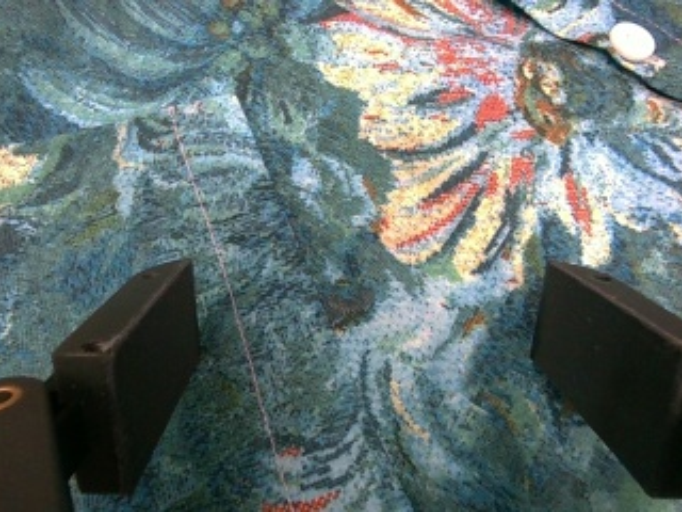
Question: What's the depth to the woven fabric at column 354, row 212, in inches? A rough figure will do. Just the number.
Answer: 5

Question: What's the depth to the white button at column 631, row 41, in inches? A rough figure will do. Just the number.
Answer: 5

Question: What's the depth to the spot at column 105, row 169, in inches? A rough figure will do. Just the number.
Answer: 5

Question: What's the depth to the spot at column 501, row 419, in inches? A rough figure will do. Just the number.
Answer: 4

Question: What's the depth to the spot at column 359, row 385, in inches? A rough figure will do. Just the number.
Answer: 4

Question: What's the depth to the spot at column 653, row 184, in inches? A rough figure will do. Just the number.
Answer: 5

